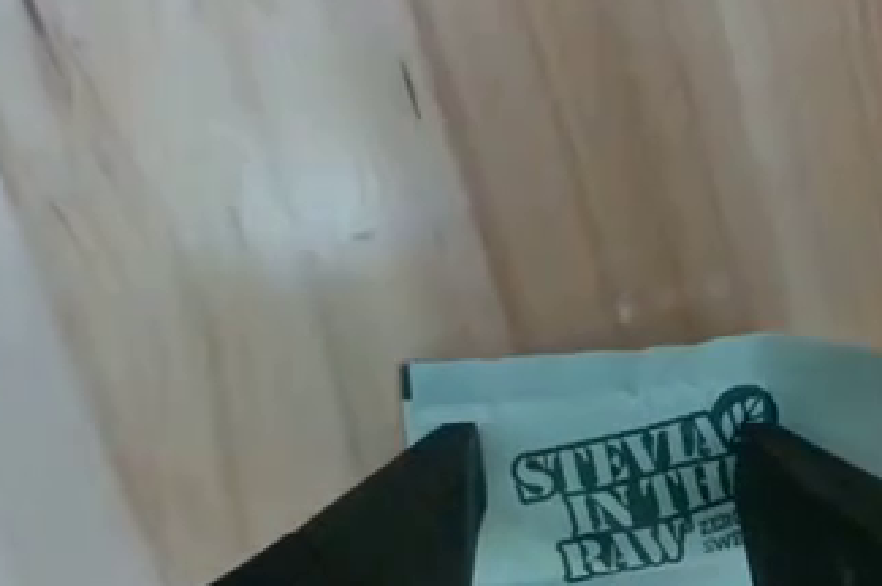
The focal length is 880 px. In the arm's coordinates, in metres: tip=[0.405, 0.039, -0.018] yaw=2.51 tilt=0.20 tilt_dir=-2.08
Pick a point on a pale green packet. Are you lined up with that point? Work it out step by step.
Pale green packet: pixel (611, 533)
Spot straight below the gripper: (612, 465)
Gap right in the image: about -0.001 m
Gap up in the image: about -0.004 m
Image right, in the arm's axes = (cos(yaw), sin(yaw)) = (cos(2.51), sin(2.51)) = (-0.807, 0.590)
Image up, in the arm's axes = (-sin(yaw), cos(yaw)) = (-0.590, -0.807)
Move = gap right * image right + gap up * image up = -0.001 * (-0.807, 0.590) + (-0.004) * (-0.590, -0.807) = (0.003, 0.003) m
Target = tip + move = (0.405, 0.039) + (0.003, 0.003) = (0.408, 0.042) m
Distance to move = sqrt(0.003^2 + 0.003^2) = 0.004 m
Lined up (within 0.02 m)? 0.004 < 0.02, so yes
